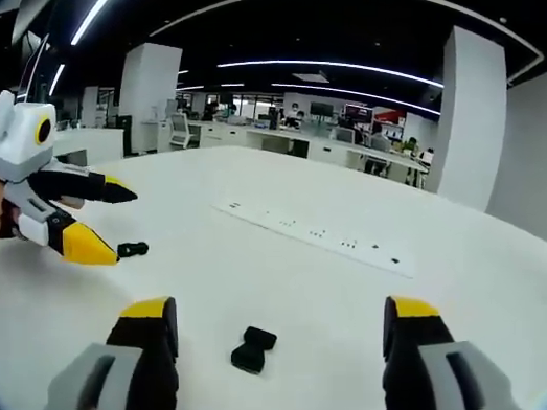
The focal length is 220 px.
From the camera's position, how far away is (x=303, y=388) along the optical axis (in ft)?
0.31

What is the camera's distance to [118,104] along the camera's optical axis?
4013 millimetres

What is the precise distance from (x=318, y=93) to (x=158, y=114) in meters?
3.65

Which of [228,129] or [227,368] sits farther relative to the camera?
[228,129]

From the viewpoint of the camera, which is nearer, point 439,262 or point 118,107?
point 439,262

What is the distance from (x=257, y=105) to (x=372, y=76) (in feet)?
9.30

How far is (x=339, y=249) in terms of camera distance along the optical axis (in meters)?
0.25

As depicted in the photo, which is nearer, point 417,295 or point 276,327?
point 276,327

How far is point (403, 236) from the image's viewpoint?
1.009 ft

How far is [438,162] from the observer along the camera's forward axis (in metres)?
1.88

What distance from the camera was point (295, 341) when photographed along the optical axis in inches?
5.06

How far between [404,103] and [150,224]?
214.23 inches

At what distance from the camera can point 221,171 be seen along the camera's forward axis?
556 millimetres

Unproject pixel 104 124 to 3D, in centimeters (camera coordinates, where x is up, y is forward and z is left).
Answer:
(194.1, 392.7, 412.4)

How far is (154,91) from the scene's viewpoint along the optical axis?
12.448 feet

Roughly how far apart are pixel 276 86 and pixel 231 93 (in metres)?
1.10

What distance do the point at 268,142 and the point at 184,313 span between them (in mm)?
2907

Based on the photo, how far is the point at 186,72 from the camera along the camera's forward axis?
4.77 meters

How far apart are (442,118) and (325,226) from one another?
2.66 meters

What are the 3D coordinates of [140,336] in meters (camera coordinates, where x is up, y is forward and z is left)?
(-0.051, 0.064, 0.053)

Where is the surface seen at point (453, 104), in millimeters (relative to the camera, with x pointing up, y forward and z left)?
(1059, 1539, -1863)

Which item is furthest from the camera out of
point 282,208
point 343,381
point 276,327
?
point 282,208

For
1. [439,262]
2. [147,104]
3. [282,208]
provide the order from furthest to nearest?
[147,104] > [282,208] > [439,262]
